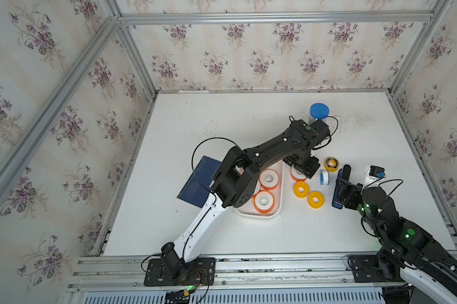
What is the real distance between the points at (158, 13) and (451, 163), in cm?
123.6
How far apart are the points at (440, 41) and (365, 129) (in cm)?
44.1
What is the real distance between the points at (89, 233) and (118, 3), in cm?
80.4
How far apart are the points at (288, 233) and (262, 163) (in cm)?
36.7
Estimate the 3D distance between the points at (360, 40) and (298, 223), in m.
0.782
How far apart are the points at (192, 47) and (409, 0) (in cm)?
87.7
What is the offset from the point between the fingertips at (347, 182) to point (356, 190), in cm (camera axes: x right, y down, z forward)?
-1.0, -0.5, -11.0
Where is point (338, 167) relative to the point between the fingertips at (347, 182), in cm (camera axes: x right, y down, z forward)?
0.9, -2.1, 13.3
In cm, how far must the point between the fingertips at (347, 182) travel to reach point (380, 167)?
14.6
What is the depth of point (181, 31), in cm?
104.0
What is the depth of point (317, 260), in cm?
78.0
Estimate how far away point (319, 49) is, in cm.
111.6
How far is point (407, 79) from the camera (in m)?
1.184
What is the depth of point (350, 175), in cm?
94.4
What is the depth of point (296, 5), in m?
0.967
